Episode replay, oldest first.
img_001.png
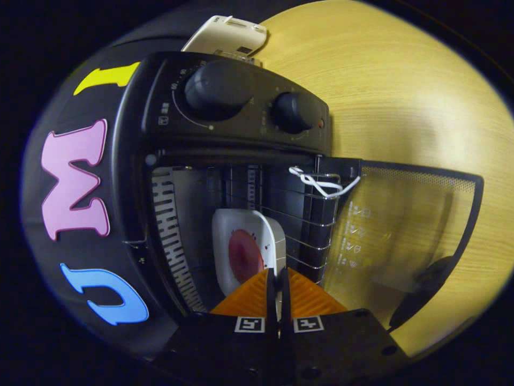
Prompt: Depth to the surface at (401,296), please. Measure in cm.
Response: around 9.8 centimeters

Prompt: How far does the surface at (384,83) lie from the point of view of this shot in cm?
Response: around 10.5 centimeters

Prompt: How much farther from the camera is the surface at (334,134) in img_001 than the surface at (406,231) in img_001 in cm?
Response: around 5.1 centimeters

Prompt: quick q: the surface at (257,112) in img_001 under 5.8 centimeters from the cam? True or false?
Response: false

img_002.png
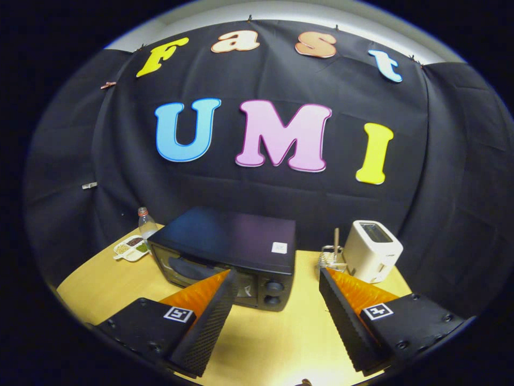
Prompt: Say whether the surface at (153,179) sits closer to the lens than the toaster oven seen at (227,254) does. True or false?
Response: false

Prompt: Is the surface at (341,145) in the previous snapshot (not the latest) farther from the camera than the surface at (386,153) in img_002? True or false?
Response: false

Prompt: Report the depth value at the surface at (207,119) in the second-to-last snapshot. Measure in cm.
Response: around 7.2 centimeters

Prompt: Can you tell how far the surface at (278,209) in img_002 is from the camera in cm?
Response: around 76.5 centimeters

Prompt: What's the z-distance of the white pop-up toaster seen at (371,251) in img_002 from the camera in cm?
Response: around 35.0 centimeters

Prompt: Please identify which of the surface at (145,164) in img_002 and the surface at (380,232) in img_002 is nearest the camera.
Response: the surface at (380,232) in img_002

